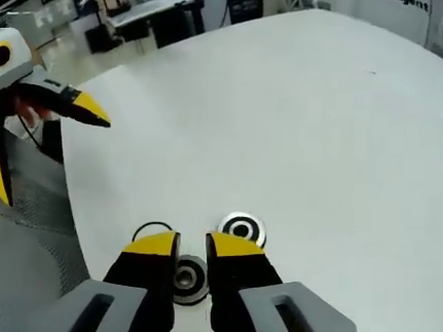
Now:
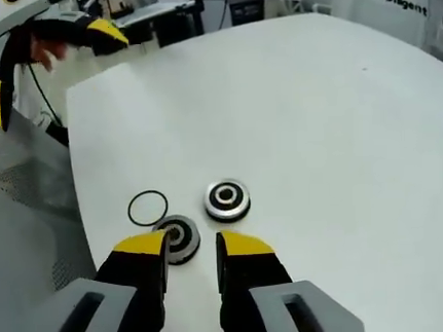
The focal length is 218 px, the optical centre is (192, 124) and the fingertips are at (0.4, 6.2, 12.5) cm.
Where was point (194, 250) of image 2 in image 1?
[205, 292]
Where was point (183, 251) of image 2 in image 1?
[196, 294]
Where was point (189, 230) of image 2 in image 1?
[201, 272]
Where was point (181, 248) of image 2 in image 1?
[194, 291]
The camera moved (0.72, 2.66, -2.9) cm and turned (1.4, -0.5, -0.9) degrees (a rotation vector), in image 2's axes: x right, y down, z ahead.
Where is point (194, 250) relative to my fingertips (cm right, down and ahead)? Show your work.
Same point in image 1: (205, 292)
Lens distortion: too large to triangulate
Depth by eye ≈ 15.4 cm
Right of the camera ≈ 0.1 cm
Down from the camera ≈ 10.1 cm
From the fingertips = (right, down, depth) - fingertips = (0.1, 10.1, 15.4) - (0.4, 6.2, 12.5) = (-0.3, 3.9, 2.9) cm
If I closed now, would that point be between the fingertips? no
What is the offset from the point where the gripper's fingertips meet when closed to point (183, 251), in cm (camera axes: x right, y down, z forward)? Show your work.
Same point in image 1: (196, 294)
Lens distortion: too large to triangulate
Depth by eye ≈ 15.1 cm
Right of the camera ≈ -0.7 cm
Down from the camera ≈ 10.0 cm
From the fingertips = (right, down, depth) - fingertips = (-0.7, 10.0, 15.1) - (0.4, 6.2, 12.5) = (-1.1, 3.8, 2.6) cm
If I closed now, would that point be between the fingertips? no
